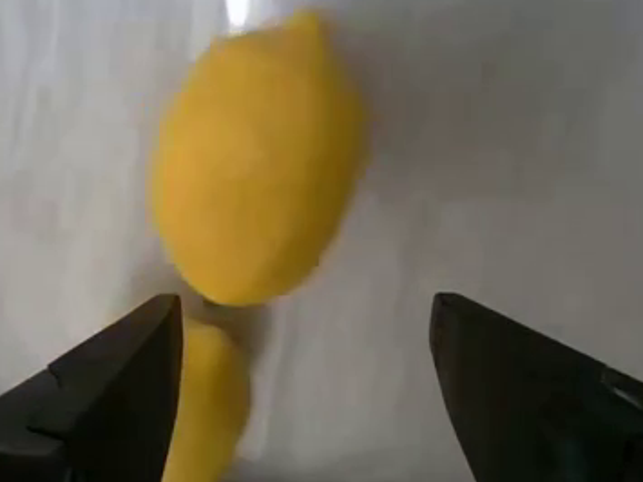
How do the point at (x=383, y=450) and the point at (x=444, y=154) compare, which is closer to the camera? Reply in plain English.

Of the two, the point at (x=383, y=450) and the point at (x=444, y=154), the one nearest the camera is the point at (x=444, y=154).

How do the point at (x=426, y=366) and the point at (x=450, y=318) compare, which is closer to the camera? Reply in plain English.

Of the two, the point at (x=426, y=366) and the point at (x=450, y=318), the one nearest the camera is the point at (x=450, y=318).

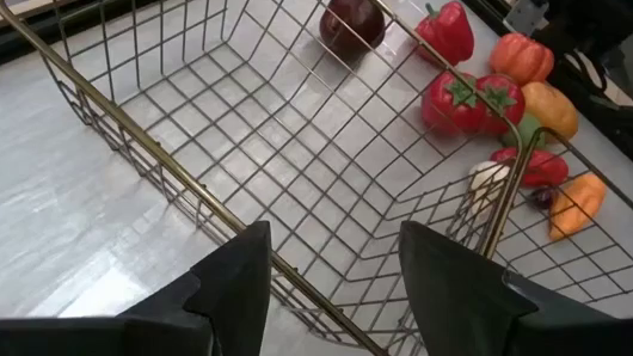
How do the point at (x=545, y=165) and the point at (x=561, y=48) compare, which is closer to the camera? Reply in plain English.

Of the two, the point at (x=545, y=165) and the point at (x=561, y=48), the one nearest the camera is the point at (x=545, y=165).

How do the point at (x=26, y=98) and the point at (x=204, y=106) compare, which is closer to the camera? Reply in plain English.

Of the two, the point at (x=26, y=98) and the point at (x=204, y=106), the one nearest the camera is the point at (x=26, y=98).

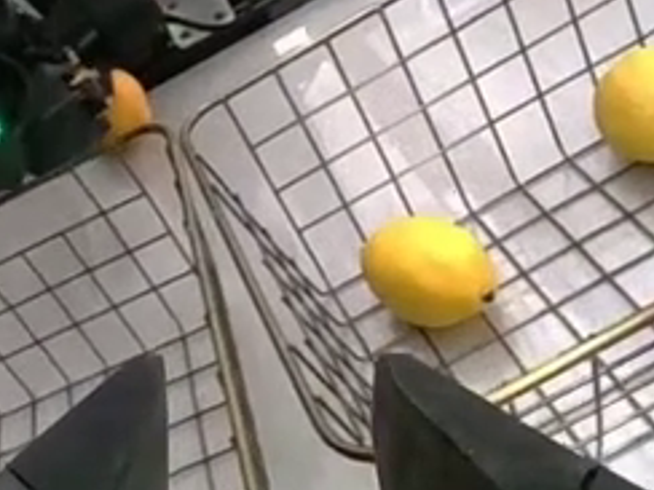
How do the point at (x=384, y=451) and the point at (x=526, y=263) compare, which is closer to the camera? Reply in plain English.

Of the two, the point at (x=384, y=451) and the point at (x=526, y=263), the one nearest the camera is the point at (x=384, y=451).

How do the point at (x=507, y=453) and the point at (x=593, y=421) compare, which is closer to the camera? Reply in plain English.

Of the two, the point at (x=507, y=453) and the point at (x=593, y=421), the one nearest the camera is the point at (x=507, y=453).

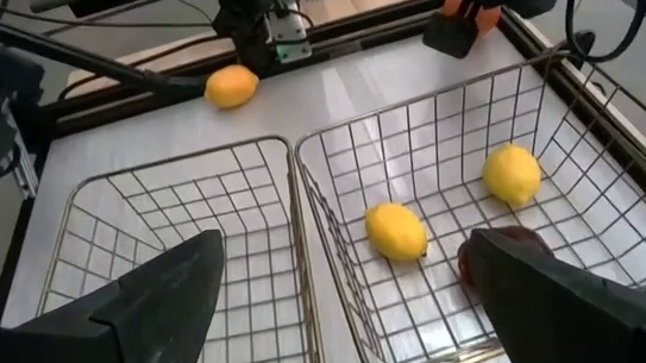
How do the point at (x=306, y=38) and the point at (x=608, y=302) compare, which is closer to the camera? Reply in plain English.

Of the two, the point at (x=306, y=38) and the point at (x=608, y=302), the one nearest the camera is the point at (x=608, y=302).

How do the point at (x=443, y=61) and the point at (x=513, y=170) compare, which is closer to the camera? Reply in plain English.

Of the two, the point at (x=443, y=61) and the point at (x=513, y=170), the one nearest the camera is the point at (x=513, y=170).

